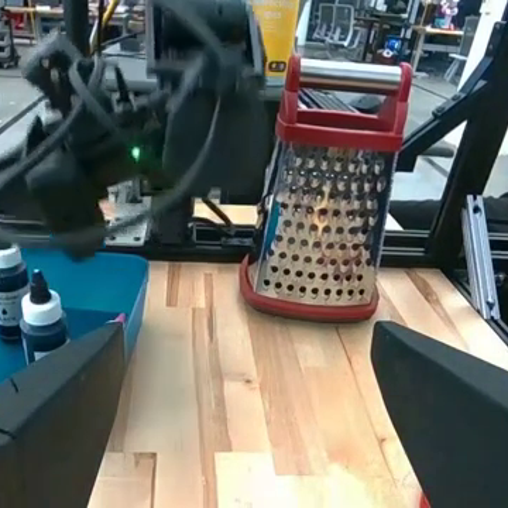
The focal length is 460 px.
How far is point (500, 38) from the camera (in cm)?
46.4
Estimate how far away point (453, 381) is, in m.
0.08
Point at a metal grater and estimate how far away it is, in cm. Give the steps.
Position in the image: (325, 210)
Opposite edges: (309, 303), (333, 148)
Size in the image = sqrt((333 - 309)**2 + (303 - 148)**2) = 157 px
Actual size ~ 15.8 cm
Distance from the camera = focal length * actual size / size in the image = 460 * 15.8 / 157 = 46.3 cm
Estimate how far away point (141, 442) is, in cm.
34.9
